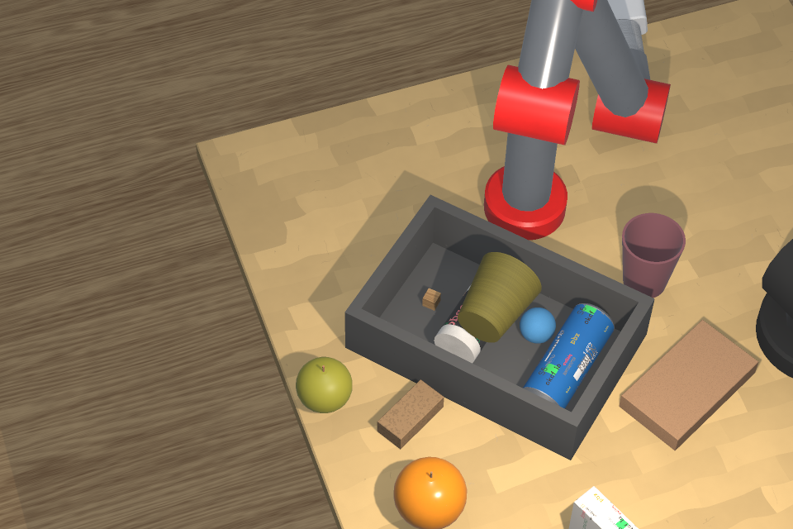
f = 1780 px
The estimated depth of the cube at x=431, y=299 from the camera is 7.0 feet.
The estimated distance from the can at x=571, y=355 to the cup at x=497, y=296 is 0.4 feet.
By my estimate, the cup at x=497, y=296 is 6.6 feet from the camera.
The distance from the box at x=688, y=384 to the surface at x=744, y=168 is 1.2 feet.
